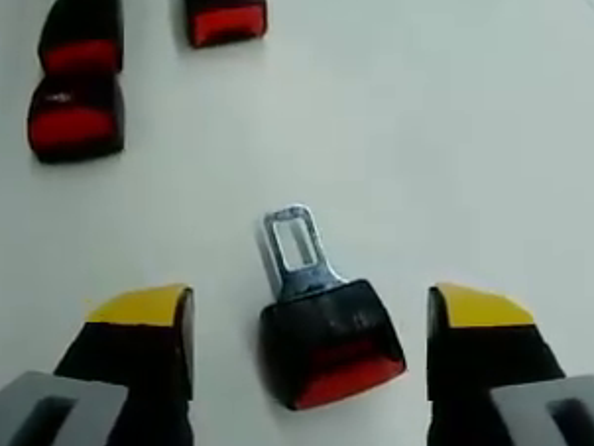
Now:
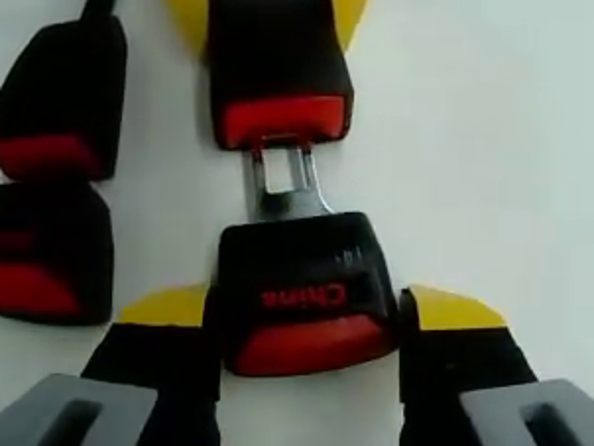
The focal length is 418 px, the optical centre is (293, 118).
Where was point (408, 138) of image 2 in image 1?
[308, 46]
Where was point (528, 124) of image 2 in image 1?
[395, 38]
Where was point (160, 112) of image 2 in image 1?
[147, 40]
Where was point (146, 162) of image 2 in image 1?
[141, 67]
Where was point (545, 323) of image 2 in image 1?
[412, 151]
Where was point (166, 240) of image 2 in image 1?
[157, 107]
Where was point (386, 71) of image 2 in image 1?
[294, 10]
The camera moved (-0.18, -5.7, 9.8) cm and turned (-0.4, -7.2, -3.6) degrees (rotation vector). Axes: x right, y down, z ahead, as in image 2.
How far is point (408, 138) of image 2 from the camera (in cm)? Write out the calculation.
In image 1: (308, 46)
Lens distortion: small
Corrected for the turn = (308, 46) rotated by (0.4, 7.2, 3.6) degrees = (366, 45)
Parallax in y = 45 - 138 = -93 px
Pixels from centre = 45 - 118 = -73 px
Depth = (focal length * move down - pixels from centre * move ahead) / parallax = (418 * (-5.7) - (-73) * 9.8) / (-93) = (-2382.6 - (-715.4)) / (-93) = -1667.2 / (-93) = 17.9 cm
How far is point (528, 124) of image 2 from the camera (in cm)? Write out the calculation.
In image 1: (395, 38)
Lens distortion: too large to triangulate
Depth by eye ~ 18.3 cm
